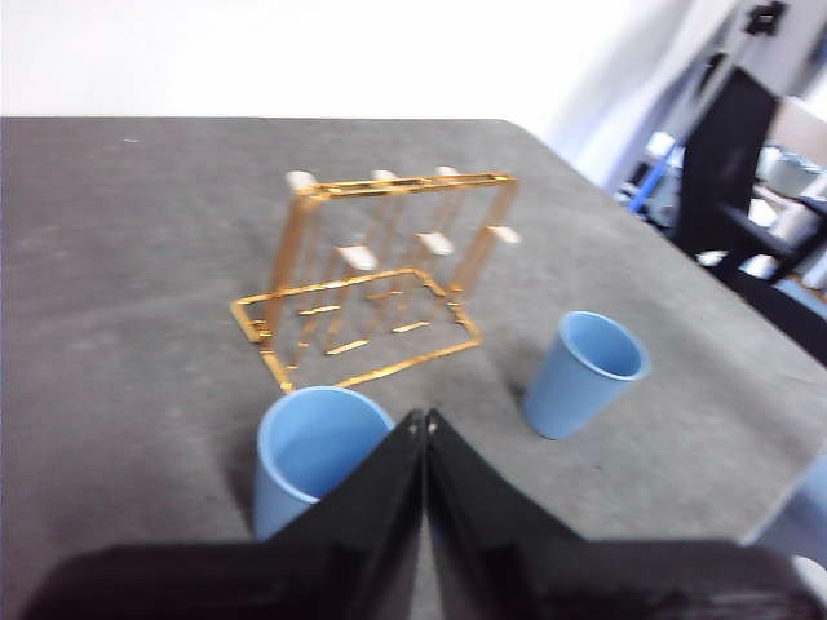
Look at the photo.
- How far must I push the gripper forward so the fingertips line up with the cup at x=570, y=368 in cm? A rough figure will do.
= 33
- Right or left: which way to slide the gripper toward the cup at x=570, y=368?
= right
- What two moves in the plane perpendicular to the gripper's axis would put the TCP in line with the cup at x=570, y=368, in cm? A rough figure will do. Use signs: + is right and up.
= [12, -15]
